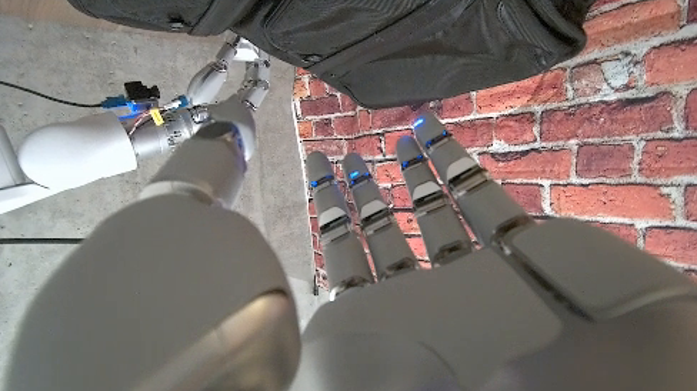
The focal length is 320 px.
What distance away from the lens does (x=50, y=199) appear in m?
0.785

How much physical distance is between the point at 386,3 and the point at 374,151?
643mm

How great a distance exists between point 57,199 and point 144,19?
0.720 metres

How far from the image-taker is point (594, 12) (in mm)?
534

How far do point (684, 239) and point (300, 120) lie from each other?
1051 millimetres

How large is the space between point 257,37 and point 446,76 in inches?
8.80

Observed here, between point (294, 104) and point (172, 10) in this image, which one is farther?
point (294, 104)

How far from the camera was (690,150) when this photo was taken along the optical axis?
0.479 m

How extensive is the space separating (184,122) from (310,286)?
0.982 m

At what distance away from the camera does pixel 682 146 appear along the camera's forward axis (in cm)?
48.5

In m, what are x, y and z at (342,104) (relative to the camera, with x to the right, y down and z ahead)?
(-0.019, -0.279, 1.062)

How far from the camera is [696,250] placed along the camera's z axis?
49.4cm

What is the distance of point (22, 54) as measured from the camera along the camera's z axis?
0.717 m

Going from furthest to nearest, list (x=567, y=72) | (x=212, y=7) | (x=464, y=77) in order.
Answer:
(x=567, y=72), (x=464, y=77), (x=212, y=7)

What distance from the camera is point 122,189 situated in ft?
2.871

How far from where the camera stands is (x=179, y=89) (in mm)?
934

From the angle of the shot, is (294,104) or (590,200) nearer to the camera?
(590,200)

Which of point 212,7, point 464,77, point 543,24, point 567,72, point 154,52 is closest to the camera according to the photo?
point 543,24

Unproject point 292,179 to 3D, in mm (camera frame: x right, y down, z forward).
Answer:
(-210, -58, 1209)

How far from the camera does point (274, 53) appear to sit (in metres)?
0.394

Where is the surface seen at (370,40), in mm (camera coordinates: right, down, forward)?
(23, -141, 314)

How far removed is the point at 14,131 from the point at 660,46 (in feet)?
4.081

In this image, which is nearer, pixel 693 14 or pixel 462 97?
pixel 693 14
